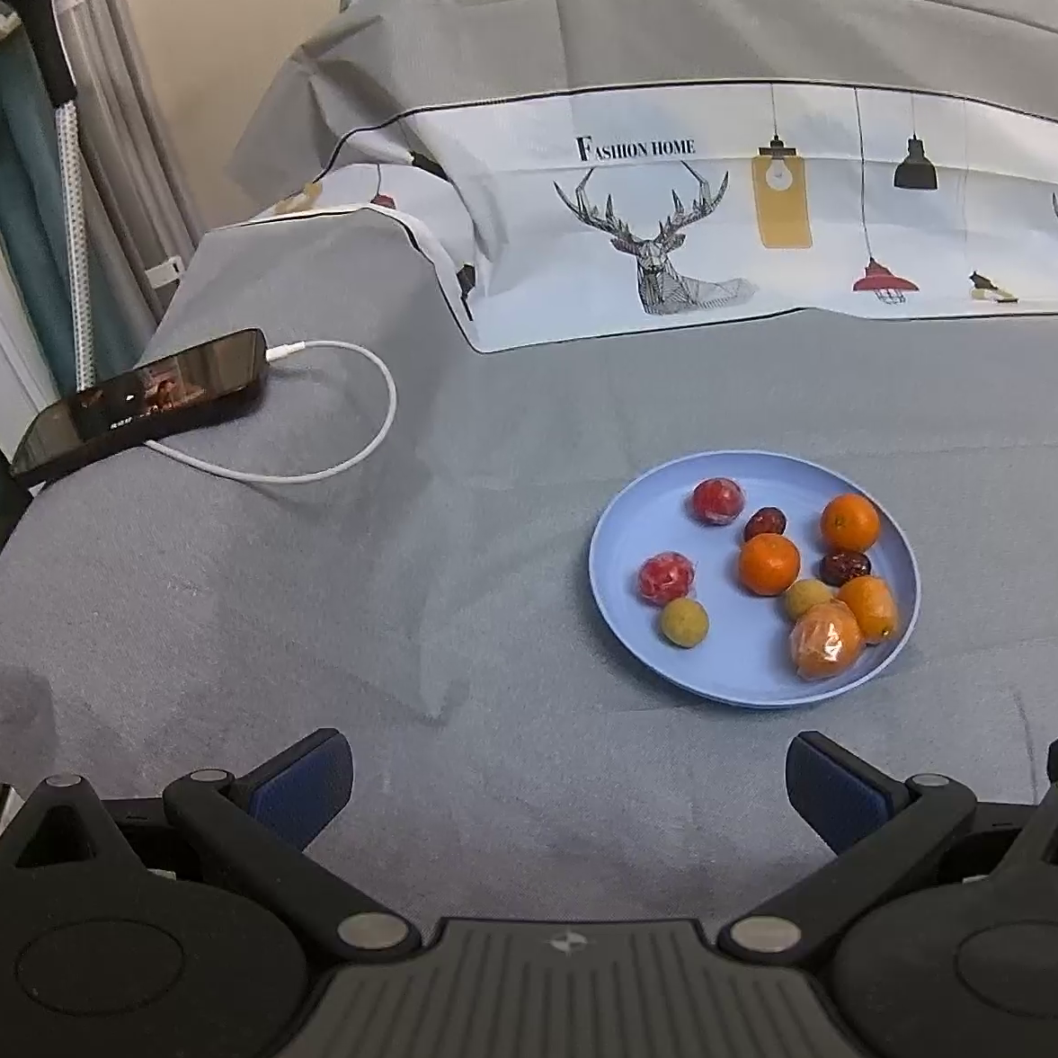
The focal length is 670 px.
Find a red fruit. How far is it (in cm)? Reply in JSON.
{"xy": [665, 577], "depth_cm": 37.4}
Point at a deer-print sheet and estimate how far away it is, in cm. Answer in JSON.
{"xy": [565, 216], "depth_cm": 62.8}
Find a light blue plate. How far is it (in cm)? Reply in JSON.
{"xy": [740, 666], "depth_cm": 35.6}
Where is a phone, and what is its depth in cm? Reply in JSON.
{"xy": [211, 382], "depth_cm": 30.1}
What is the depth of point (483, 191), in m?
0.599
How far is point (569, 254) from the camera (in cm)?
64.5
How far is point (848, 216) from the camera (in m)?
0.626
